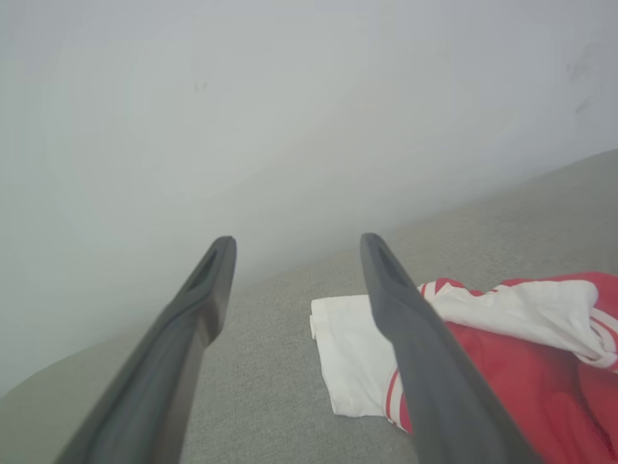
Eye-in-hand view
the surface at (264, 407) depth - 272 millimetres.
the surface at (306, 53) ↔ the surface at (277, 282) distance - 345 millimetres.
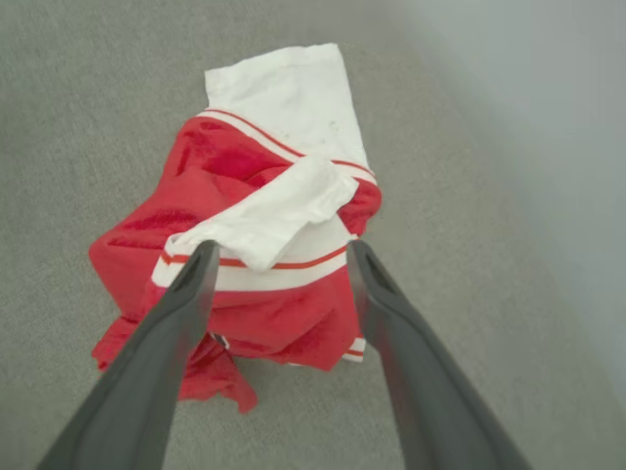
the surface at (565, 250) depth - 468 millimetres.
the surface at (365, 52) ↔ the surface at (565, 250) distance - 391 millimetres.
